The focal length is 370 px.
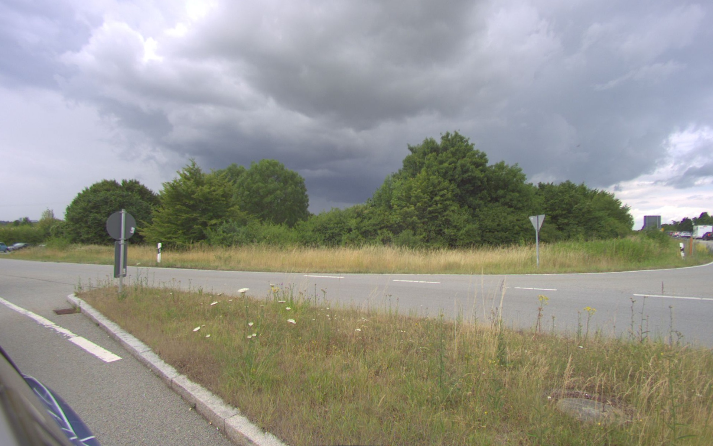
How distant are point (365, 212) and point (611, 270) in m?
16.3

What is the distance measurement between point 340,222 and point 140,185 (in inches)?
1368

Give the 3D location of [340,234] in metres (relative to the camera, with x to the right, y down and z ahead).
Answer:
(-0.79, 0.90, 26.94)

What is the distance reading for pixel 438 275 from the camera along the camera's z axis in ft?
43.2

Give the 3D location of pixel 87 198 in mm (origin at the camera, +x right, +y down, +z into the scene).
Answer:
(-27170, -2326, 38230)

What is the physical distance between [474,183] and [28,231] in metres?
81.3

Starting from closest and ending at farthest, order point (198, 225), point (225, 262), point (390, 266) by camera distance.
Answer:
point (390, 266) → point (225, 262) → point (198, 225)

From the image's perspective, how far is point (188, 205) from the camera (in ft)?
89.6

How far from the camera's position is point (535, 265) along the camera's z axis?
15163mm

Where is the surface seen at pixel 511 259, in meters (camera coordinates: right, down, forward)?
(7.11, 1.64, 16.42)

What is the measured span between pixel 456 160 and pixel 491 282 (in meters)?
20.8

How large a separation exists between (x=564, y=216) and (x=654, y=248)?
13.4 meters

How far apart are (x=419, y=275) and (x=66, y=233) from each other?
39.2m

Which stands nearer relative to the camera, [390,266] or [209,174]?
[390,266]

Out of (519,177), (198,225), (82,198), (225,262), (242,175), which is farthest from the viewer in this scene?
(82,198)

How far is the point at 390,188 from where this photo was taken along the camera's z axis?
94.2ft

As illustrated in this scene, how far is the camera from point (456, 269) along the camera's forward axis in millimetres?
16020

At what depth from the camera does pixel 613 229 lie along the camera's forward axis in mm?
32497

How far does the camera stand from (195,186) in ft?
88.1

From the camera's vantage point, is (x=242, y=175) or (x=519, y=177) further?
(x=242, y=175)

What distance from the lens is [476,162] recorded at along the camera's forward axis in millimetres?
29772

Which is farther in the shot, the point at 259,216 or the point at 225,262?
the point at 259,216

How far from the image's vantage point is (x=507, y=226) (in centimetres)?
2733
